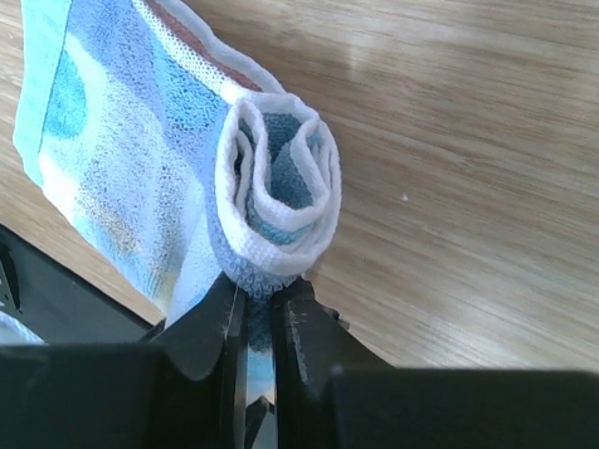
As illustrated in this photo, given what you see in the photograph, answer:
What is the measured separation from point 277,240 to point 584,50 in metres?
0.084

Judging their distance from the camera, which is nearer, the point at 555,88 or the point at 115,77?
the point at 555,88

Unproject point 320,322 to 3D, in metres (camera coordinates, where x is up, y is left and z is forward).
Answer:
(-0.019, -0.004, 0.096)

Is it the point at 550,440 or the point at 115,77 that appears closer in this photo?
the point at 550,440

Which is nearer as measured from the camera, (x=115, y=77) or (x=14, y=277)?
(x=115, y=77)

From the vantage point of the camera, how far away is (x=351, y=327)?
0.664ft

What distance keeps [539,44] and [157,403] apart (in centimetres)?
12.1

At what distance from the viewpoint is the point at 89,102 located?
0.197m

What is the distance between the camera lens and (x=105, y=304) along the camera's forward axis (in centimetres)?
31.9

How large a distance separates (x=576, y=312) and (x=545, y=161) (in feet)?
0.155

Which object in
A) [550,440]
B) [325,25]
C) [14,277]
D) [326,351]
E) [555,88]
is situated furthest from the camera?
[14,277]

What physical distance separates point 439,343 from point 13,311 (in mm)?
388

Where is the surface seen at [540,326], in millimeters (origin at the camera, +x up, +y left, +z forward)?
(-31, -74, 155)

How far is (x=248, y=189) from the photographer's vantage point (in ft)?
0.405

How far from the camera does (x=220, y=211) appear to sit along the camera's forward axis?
121mm

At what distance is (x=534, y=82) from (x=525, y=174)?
25 millimetres

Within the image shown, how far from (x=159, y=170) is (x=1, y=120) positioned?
17.4cm

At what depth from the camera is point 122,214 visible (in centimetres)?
20.8

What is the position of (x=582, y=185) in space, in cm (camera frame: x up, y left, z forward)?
(1.0, -7.3, 13.0)

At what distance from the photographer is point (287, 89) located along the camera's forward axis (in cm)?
16.6

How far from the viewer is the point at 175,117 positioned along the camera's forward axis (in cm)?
16.8

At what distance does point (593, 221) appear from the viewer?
133 mm

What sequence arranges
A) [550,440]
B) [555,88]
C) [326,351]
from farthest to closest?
[555,88] > [326,351] > [550,440]
